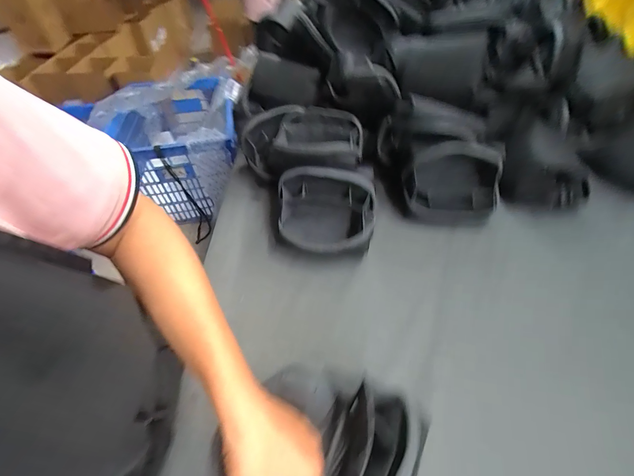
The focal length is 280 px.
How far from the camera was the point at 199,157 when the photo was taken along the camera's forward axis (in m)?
1.53

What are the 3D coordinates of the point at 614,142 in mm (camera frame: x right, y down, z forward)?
(626, -201, 586)

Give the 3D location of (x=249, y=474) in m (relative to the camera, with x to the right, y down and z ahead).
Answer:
(-0.045, 0.158, 0.186)

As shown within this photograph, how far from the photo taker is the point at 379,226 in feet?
1.84

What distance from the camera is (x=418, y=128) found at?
472 mm

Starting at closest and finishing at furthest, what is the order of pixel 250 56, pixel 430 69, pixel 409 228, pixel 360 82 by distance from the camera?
pixel 409 228, pixel 360 82, pixel 430 69, pixel 250 56

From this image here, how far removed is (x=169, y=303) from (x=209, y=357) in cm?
6.1

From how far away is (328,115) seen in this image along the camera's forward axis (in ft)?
1.87

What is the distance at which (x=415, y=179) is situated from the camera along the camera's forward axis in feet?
1.72

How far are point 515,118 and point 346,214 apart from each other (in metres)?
0.46

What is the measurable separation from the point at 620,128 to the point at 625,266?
306 mm

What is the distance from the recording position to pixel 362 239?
0.46 meters

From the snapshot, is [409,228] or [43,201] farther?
[409,228]

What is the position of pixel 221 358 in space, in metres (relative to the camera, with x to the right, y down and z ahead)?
(-0.074, 0.094, 0.218)

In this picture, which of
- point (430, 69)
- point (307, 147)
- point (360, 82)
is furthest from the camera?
point (430, 69)

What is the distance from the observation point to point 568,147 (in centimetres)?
61.9

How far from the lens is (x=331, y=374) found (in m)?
0.27

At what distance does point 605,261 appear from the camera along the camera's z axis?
1.639ft

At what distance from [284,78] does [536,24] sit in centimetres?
64.5

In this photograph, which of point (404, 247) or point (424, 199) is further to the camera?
point (404, 247)

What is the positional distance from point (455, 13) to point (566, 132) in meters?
0.37

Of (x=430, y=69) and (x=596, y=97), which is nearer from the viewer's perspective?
(x=596, y=97)

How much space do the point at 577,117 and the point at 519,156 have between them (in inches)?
6.83
